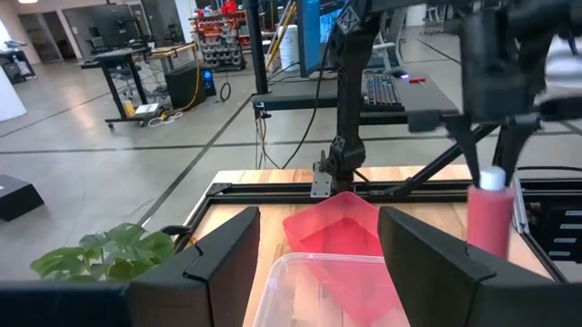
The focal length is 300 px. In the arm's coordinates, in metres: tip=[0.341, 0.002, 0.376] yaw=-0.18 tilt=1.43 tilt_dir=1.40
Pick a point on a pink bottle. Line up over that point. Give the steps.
Pink bottle: at (489, 201)
Where the gripper would land: below the picture
Error right in the picture: about 0.210 m
Error up in the picture: about 0.203 m
Picture right, in the arm's axes = (cos(yaw), sin(yaw)) = (cos(-0.18), sin(-0.18)) = (0.984, -0.179)
Picture up, in the arm's axes = (-sin(yaw), cos(yaw)) = (0.179, 0.984)
Move = error right * picture right + error up * picture up = 0.210 * (0.984, -0.179) + 0.203 * (0.179, 0.984) = (0.243, 0.162) m
Target = tip + move = (0.341, 0.002) + (0.243, 0.162) = (0.584, 0.164) m
Distance to move = sqrt(0.243^2 + 0.162^2) = 0.292 m
Lined up to begin with (within 0.02 m)? 0.292 >= 0.02, so no
